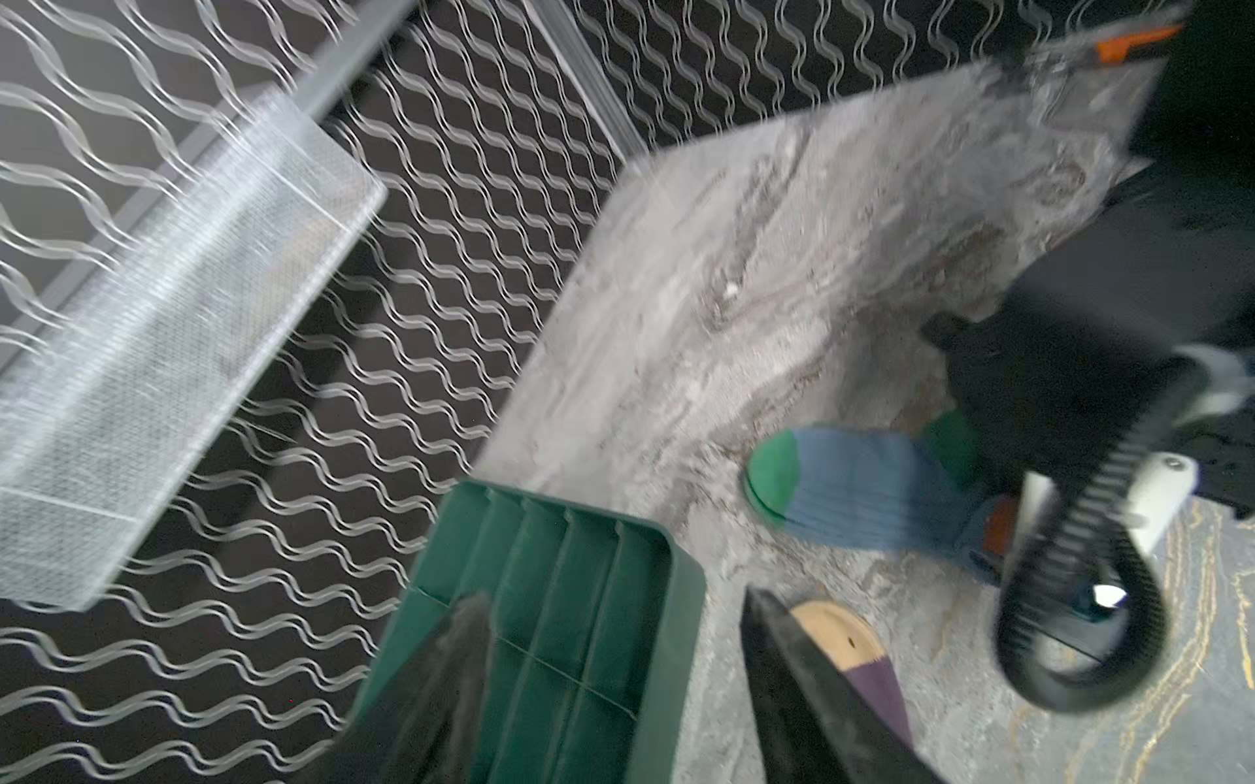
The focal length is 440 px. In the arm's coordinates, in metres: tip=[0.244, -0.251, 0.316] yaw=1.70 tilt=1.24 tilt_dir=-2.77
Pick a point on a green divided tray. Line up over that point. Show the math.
Green divided tray: pixel (533, 548)
Going straight down, the gripper lands at: (871, 716)
Error right in the picture ≈ -0.258 m
Error up in the picture ≈ 0.135 m
Picture right, in the arm's axes = (cos(yaw), sin(yaw)) = (cos(1.70), sin(1.70)) = (-0.129, 0.992)
Picture up, in the arm's axes = (-sin(yaw), cos(yaw)) = (-0.992, -0.129)
Move = error right × picture right + error up × picture up = -0.258 × (-0.129, 0.992) + 0.135 × (-0.992, -0.129) = (-0.101, -0.273) m
Goal = tip + move = (0.244, -0.251) + (-0.101, -0.273) = (0.143, -0.524) m
Distance to move = √((-0.101)² + (-0.273)²) = 0.291 m
Already lined up (within 0.02 m)? 0.291 ≥ 0.02, so no
